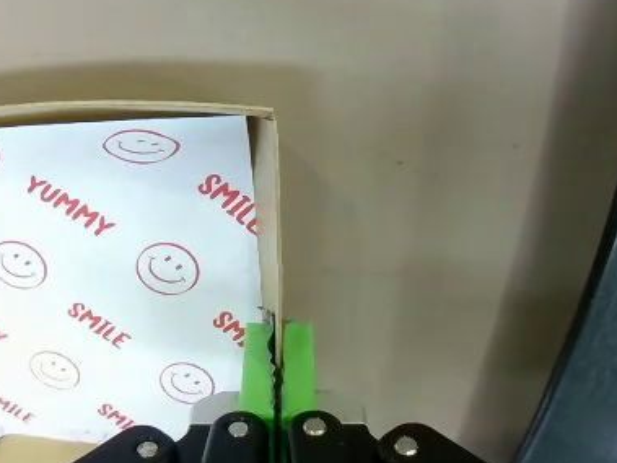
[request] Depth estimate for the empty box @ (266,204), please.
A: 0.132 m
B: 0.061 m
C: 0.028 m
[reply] A
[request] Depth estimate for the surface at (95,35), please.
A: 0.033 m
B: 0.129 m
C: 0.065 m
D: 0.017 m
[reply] B
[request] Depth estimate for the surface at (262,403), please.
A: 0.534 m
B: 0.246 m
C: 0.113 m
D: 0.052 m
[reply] C
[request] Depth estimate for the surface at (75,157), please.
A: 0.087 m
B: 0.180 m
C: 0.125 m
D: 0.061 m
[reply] C
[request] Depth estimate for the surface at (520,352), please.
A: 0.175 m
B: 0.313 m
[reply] A
